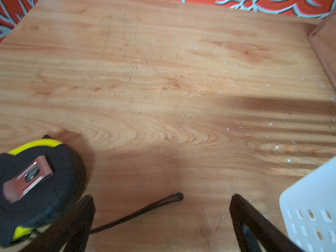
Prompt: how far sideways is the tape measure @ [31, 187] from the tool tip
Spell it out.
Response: Ten centimetres left

